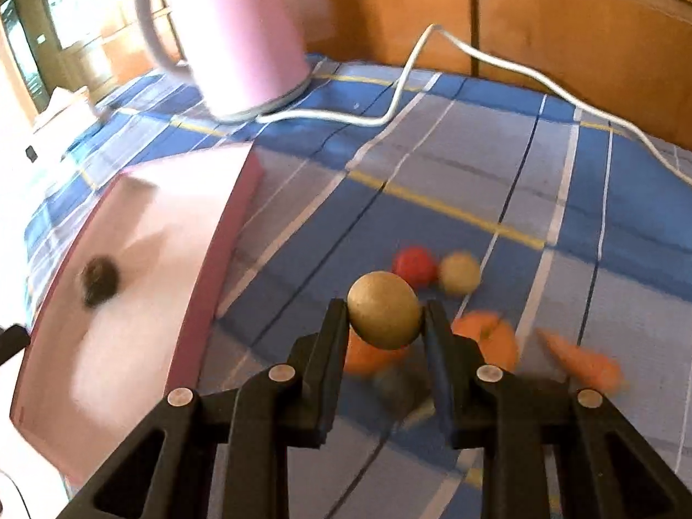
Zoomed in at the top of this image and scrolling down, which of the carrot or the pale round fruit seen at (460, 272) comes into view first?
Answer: the pale round fruit
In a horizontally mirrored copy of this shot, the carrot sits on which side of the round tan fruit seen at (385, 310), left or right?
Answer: left
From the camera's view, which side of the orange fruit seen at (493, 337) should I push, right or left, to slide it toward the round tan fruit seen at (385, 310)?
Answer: right
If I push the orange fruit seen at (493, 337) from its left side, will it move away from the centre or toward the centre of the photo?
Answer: away from the centre
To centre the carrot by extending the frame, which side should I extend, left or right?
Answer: right
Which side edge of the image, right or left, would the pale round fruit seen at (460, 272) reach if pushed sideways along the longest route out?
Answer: left
